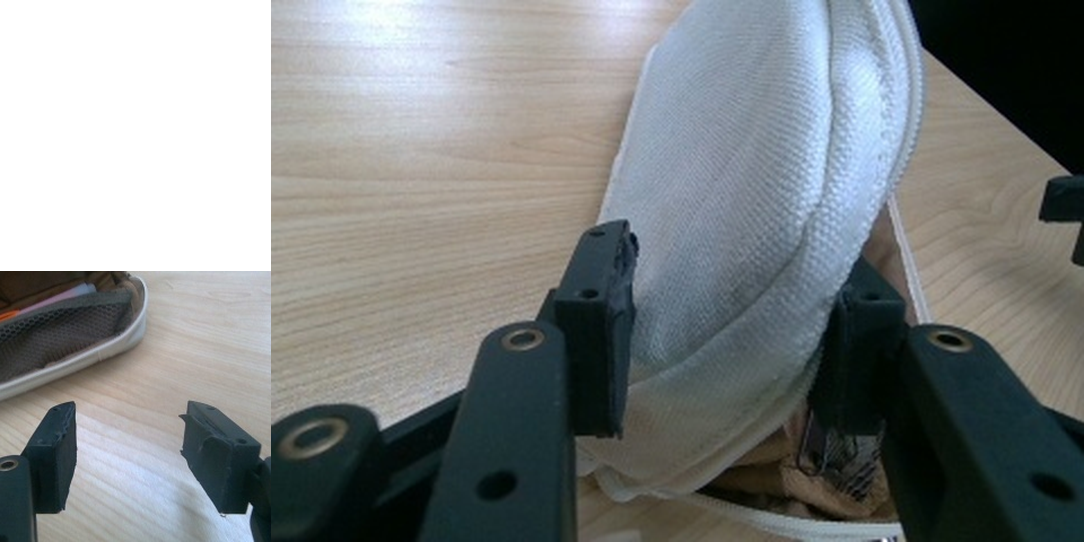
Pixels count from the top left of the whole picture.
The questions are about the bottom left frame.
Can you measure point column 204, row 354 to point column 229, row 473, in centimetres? 14 cm
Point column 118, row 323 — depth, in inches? 8 in
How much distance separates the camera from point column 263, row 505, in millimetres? 69 mm
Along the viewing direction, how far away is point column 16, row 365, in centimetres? 19 cm
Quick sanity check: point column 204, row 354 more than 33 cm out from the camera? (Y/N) N
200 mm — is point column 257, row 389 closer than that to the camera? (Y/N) Y
